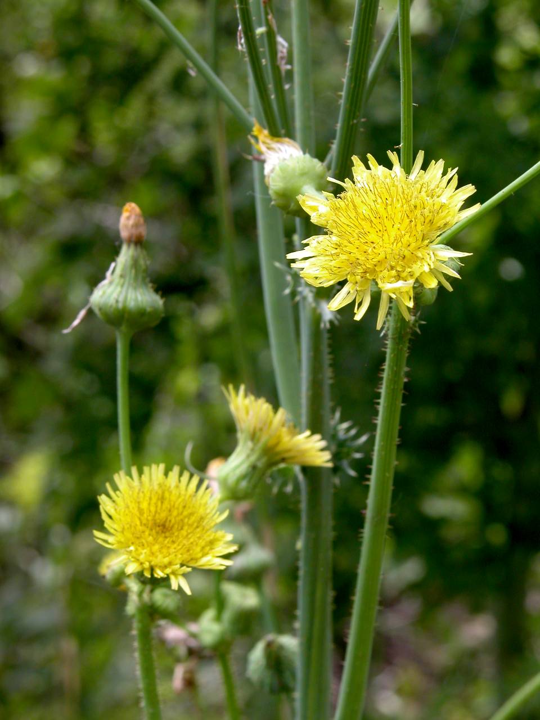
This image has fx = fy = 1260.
The green flower bud at (129, 282), length end to end, in mm?
Answer: I'd say 18 millimetres.
need width of the bright yellow ray floret at (383, 234)
(Unit: mm)
Answer: It measures about 22 millimetres.
Distance of the bright yellow ray floret at (383, 234) from the lens, in mm?
Answer: About 148 millimetres.
